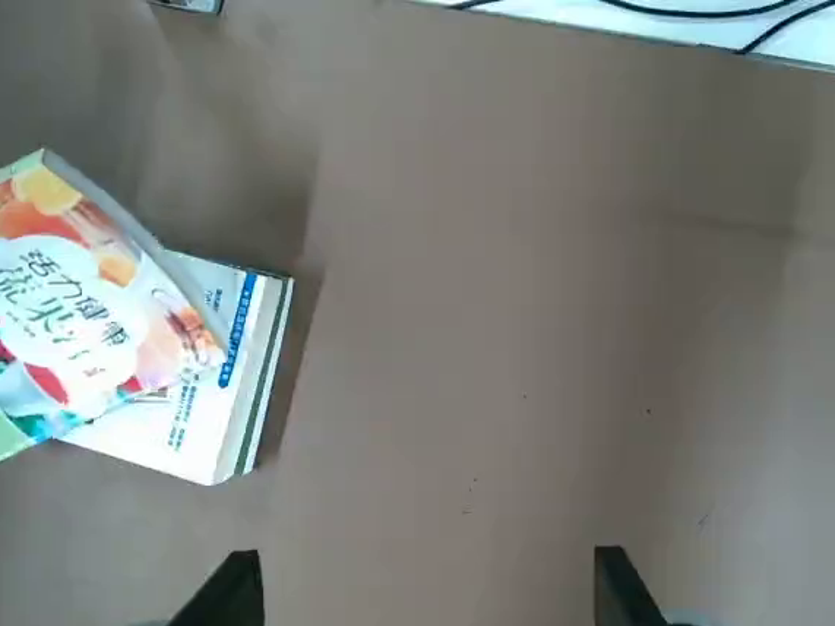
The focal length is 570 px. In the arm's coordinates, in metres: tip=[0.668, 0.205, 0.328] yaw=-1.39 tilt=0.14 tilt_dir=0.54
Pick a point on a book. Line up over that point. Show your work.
Book: pixel (103, 321)
Where the gripper would land: (473, 423)
Gap right in the picture: about -0.237 m
Gap up in the picture: about 0.080 m
Picture right, in the arm's axes = (cos(yaw), sin(yaw)) = (cos(-1.39), sin(-1.39)) = (0.180, -0.984)
Picture up, in the arm's axes = (-sin(yaw), cos(yaw)) = (0.984, 0.180)
Move = gap right * picture right + gap up * picture up = -0.237 * (0.180, -0.984) + 0.080 * (0.984, 0.180) = (0.036, 0.248) m
New position = tip + move = (0.668, 0.205) + (0.036, 0.248) = (0.704, 0.453) m
Distance to move = sqrt(0.036^2 + 0.248^2) = 0.251 m
Already lined up (within 0.02 m)? 0.251 >= 0.02, so no
